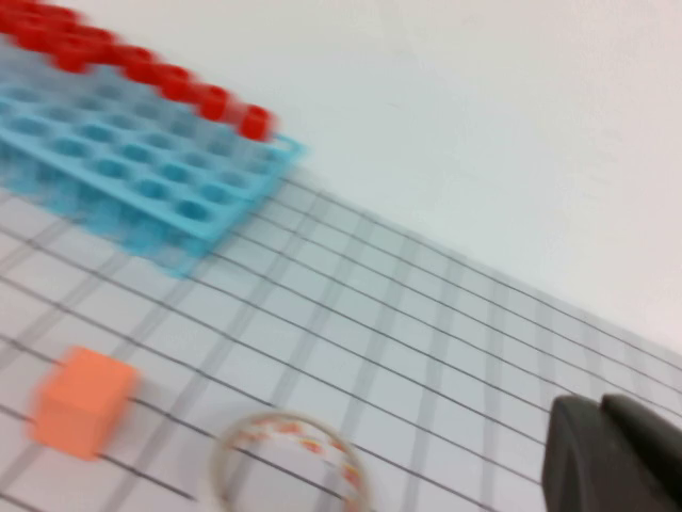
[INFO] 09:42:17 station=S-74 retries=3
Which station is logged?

S-74

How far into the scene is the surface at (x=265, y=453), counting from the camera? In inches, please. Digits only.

14.9

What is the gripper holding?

Nothing

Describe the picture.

A white surface with dark grid lines holds a light blue rack with red-capped items, an orange block and a pale ring with reddish marks, with part of a dark gripper at the lower right.

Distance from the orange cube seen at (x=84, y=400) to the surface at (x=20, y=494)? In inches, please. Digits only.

2.0

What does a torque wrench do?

It tightens a fastener to a set torque.

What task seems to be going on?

Unclear, perhaps picking up tabletop objects

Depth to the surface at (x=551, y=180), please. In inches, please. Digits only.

24.4

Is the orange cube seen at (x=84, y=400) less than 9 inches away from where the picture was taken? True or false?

false

